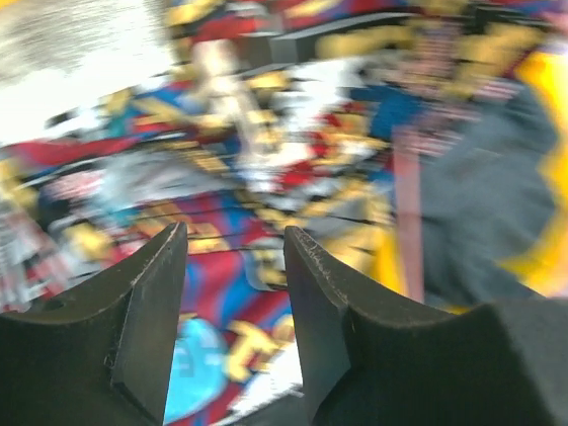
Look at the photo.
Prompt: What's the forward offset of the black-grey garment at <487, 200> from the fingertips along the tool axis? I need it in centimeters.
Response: 16.1

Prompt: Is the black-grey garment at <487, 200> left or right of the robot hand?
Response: right

